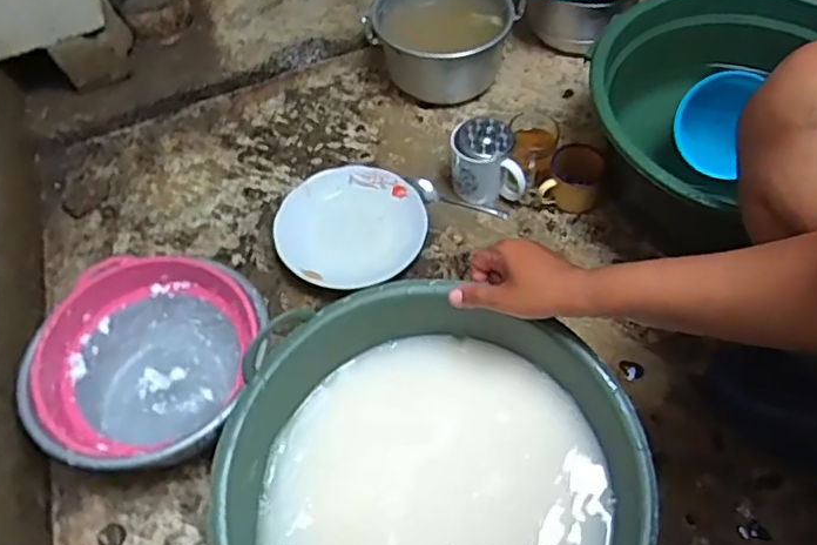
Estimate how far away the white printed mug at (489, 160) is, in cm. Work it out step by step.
Endpoints: (486, 115), (486, 205)
Real span: about 12.6 cm
Span in pixels = 205 - 115 = 90 px
Focal length: about 650 px
Depth = focal length * real span / span in pixels = 650 * 12.6 / 90 = 91.0 cm
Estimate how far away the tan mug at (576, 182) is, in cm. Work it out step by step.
Endpoints: (591, 145), (560, 210)
Real span: about 10.1 cm
Span in pixels = sqrt((591 - 560)^2 + (210 - 145)^2) = 72 px
Depth = focal length * real span / span in pixels = 650 * 10.1 / 72 = 91.2 cm
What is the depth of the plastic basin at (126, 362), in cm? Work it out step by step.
Endpoints: (20, 363), (243, 362)
Real span: about 24.1 cm
Span in pixels = sqrt((243 - 20)^2 + (363 - 362)^2) = 223 px
Depth = focal length * real span / span in pixels = 650 * 24.1 / 223 = 70.2 cm
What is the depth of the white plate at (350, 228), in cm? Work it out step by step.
Endpoints: (272, 228), (428, 228)
Real span: about 20.8 cm
Span in pixels = 428 - 272 = 156 px
Depth = focal length * real span / span in pixels = 650 * 20.8 / 156 = 86.7 cm
